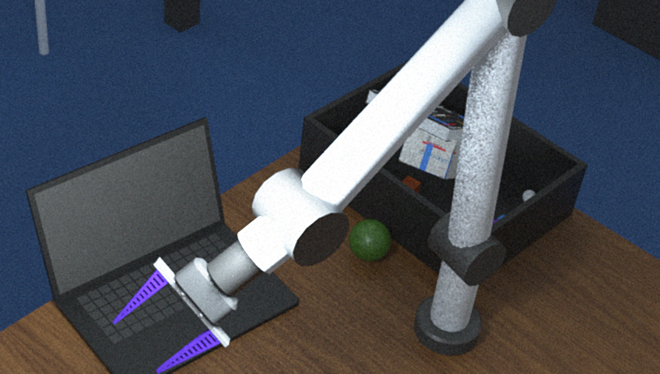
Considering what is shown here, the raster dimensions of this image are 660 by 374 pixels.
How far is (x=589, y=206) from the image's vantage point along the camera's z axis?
10.806 feet

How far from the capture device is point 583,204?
329.8cm

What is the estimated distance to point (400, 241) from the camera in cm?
200.7

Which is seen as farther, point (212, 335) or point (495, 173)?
point (495, 173)

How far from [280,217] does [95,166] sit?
548 millimetres

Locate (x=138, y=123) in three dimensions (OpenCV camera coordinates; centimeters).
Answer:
(-54.9, -18.2, 337.5)

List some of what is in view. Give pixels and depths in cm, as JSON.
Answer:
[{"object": "ball", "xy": [370, 240], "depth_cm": 192.8}]

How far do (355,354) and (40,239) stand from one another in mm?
512

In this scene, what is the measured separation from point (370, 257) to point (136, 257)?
38.2 cm

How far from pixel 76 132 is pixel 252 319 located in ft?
5.361

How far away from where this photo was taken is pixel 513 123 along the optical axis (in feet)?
6.894

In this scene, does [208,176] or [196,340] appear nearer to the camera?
[196,340]

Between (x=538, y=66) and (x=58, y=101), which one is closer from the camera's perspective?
(x=58, y=101)

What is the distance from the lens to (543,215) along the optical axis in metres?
2.009

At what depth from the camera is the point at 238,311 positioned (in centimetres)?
185.1

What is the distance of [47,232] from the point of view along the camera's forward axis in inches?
70.10

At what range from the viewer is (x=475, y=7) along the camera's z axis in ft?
4.560

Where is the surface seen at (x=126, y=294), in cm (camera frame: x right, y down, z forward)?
(-32.2, 16.9, 185.4)
